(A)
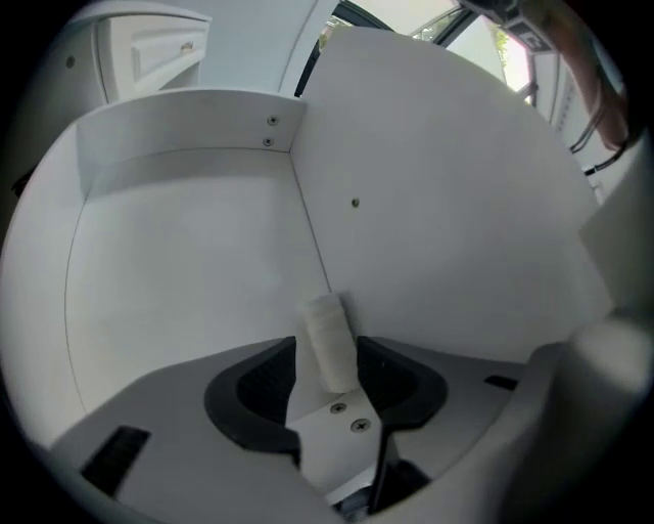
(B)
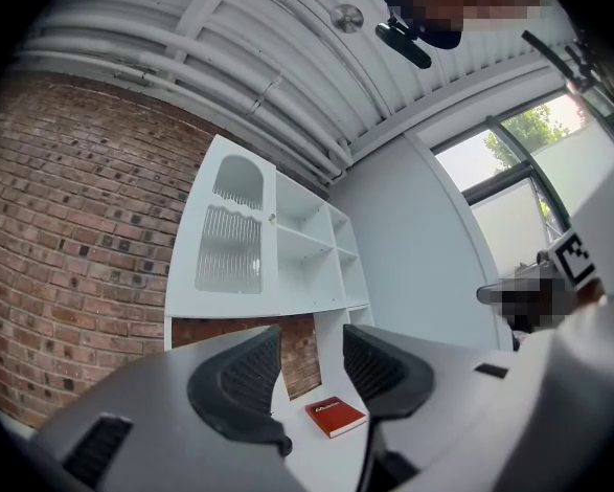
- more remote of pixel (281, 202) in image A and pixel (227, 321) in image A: Pixel (281, 202) in image A
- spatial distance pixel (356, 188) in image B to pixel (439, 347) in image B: 70.4 inches
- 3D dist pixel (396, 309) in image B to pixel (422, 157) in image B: 54.6 inches
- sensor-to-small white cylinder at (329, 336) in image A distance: 4.8 inches
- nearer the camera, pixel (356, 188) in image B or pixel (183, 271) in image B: Pixel (183, 271) in image B
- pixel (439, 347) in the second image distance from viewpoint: 2.3 inches
